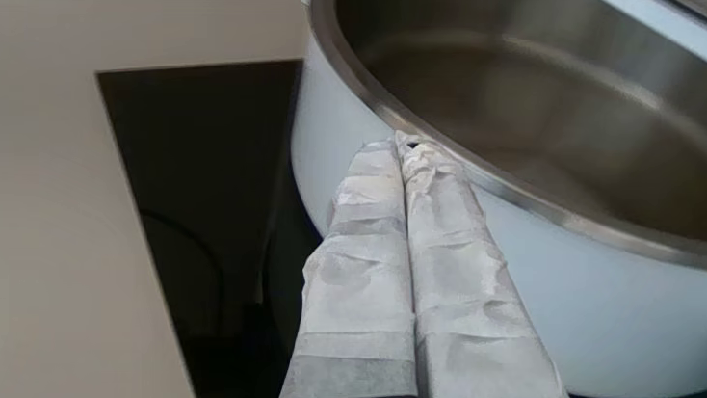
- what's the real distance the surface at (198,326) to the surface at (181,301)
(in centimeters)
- 1.7 centimeters.
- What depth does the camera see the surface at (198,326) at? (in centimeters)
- 28.8 centimeters.
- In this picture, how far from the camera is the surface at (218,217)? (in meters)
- 0.347 meters.
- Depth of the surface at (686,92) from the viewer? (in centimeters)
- 45.3 centimeters.
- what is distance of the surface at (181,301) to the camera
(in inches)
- 11.7 inches.
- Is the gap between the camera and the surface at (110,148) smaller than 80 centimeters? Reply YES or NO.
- YES.
